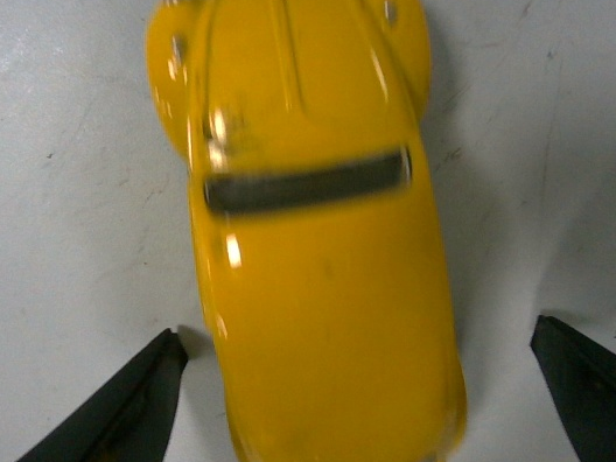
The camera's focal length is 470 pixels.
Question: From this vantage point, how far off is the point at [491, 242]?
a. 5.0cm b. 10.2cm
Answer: b. 10.2cm

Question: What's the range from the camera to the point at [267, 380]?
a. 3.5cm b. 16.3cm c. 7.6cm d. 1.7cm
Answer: c. 7.6cm

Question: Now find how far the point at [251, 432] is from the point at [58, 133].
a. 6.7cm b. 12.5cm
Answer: a. 6.7cm

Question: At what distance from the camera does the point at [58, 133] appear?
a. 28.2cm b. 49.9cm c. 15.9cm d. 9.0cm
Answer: d. 9.0cm

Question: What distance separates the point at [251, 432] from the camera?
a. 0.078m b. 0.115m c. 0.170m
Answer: a. 0.078m

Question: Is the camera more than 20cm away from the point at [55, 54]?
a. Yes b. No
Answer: b. No

